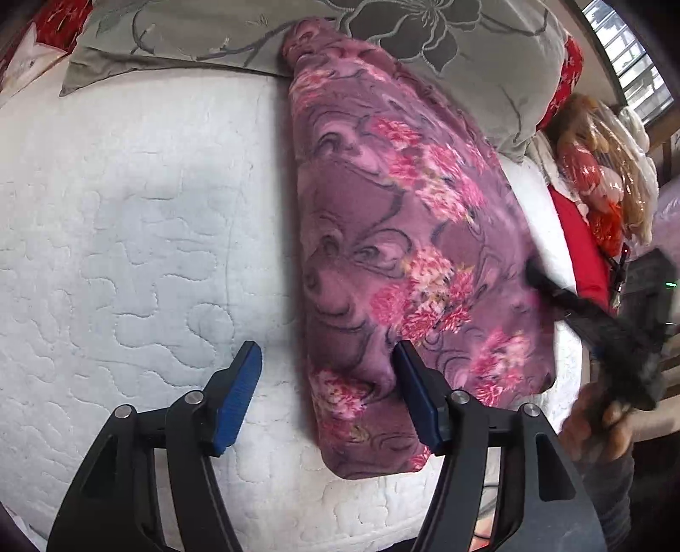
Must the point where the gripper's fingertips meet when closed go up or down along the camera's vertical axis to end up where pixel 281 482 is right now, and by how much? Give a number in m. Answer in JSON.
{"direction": "down", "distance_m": 0.067}

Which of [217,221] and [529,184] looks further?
[529,184]

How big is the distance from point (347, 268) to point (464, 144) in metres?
0.18

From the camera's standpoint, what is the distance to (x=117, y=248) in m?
0.10

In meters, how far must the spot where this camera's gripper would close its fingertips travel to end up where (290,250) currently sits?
0.05

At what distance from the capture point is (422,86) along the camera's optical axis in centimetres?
18.2

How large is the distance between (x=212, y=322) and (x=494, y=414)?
12.4 centimetres

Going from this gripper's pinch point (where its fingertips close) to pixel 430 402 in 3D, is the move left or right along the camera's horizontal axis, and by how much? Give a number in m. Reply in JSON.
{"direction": "right", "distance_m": 0.033}

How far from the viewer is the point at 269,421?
0.11 meters

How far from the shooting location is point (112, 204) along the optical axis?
0.352ft

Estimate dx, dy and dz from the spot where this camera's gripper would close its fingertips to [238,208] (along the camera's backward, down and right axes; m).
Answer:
(-0.004, -0.073, -0.049)

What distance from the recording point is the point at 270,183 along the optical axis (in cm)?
14.4

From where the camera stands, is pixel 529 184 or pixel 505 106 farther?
pixel 529 184

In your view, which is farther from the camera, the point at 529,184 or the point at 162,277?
the point at 529,184

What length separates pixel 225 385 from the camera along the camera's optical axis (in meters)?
0.08

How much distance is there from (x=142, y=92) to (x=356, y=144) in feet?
0.58

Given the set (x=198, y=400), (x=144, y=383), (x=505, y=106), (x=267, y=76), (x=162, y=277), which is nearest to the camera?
(x=198, y=400)

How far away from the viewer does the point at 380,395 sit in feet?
0.33

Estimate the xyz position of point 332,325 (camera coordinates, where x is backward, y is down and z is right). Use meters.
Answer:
(-0.106, 0.019, 0.002)

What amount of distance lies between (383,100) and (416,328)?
0.14 metres

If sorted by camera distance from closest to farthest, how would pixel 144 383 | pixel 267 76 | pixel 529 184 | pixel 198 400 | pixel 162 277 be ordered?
pixel 198 400 < pixel 144 383 < pixel 162 277 < pixel 267 76 < pixel 529 184

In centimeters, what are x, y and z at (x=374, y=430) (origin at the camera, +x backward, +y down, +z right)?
(-9.8, 6.6, 2.0)

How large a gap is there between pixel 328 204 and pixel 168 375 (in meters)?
0.11

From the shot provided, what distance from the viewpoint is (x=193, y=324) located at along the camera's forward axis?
11.1 centimetres

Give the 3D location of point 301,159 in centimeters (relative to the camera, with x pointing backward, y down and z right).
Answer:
(-13.4, -6.5, -1.5)

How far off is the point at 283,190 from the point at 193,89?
120 mm

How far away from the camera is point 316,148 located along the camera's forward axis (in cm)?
12.5
